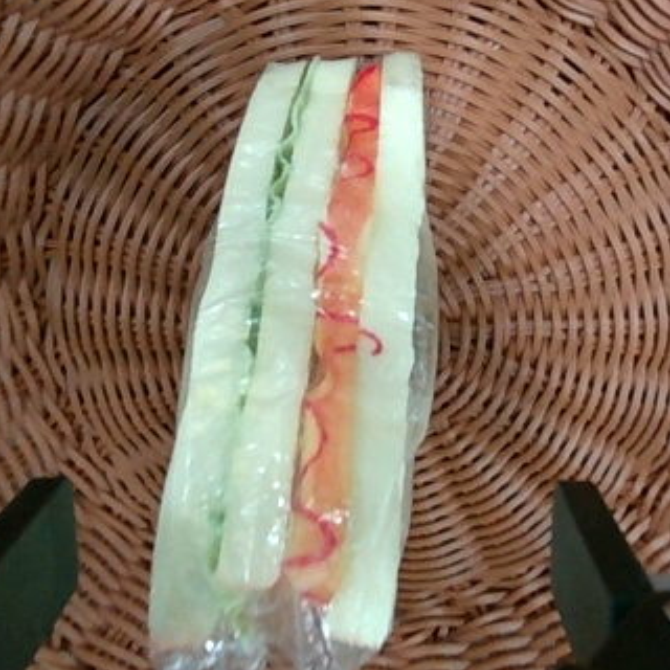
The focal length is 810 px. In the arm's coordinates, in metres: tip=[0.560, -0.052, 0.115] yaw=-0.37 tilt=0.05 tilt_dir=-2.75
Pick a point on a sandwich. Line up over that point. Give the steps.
Sandwich: pixel (304, 392)
Where the gripper would land: (320, 492)
Offset right in the image ≈ -0.004 m
Offset up in the image ≈ 0.017 m
Image right, in the arm's axes = (cos(yaw), sin(yaw)) = (cos(-0.37), sin(-0.37)) = (0.932, -0.362)
Image up, in the arm's axes = (-sin(yaw), cos(yaw)) = (0.362, 0.932)
Move = offset right · image right + offset up · image up = -0.004 · (0.932, -0.362) + 0.017 · (0.362, 0.932) = (0.002, 0.017) m
Goal = tip + move = (0.560, -0.052) + (0.002, 0.017) = (0.562, -0.035) m
Distance to move = √(0.002² + 0.017²) = 0.017 m
Lined up before the move (within 0.02 m)? 0.017 < 0.02, so yes
